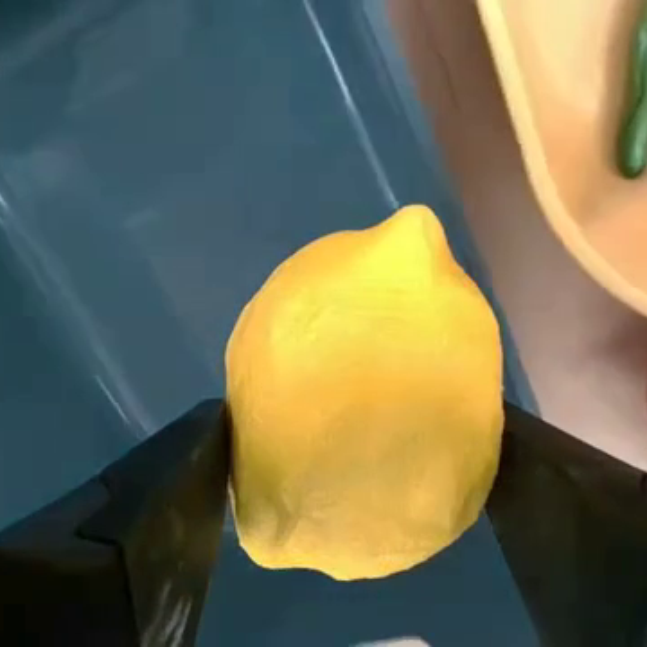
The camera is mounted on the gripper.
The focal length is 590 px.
1. The gripper tips — how far from the lemon @ (x=365, y=417)?
1) 8 cm
2) 14 cm
3) 5 cm
4) 3 cm
4
